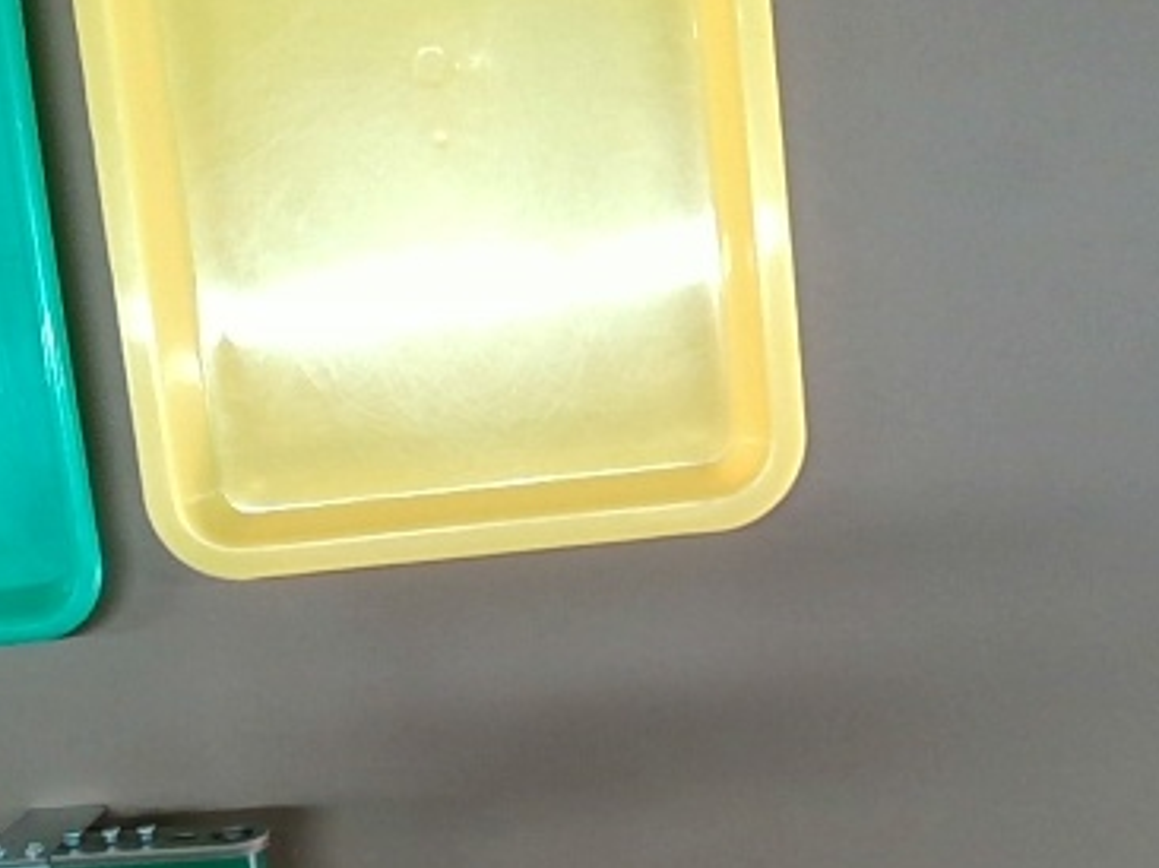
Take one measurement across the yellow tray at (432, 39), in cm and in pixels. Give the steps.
Physical size: about 26.3 cm
Edge pixels: (101, 185), (777, 129)
Apparent size = sqrt((777 - 101)^2 + (185 - 129)^2) = 678 px
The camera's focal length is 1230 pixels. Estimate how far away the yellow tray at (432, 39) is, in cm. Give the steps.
Distance = focal length * physical size / apparent size = 1230 * 26.3 / 678 = 47.7 cm
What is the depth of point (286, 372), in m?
0.510
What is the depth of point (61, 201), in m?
0.501
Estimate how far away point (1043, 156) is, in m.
0.495
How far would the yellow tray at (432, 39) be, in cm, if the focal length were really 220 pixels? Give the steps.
Distance = focal length * physical size / apparent size = 220 * 26.3 / 678 = 8.5 cm
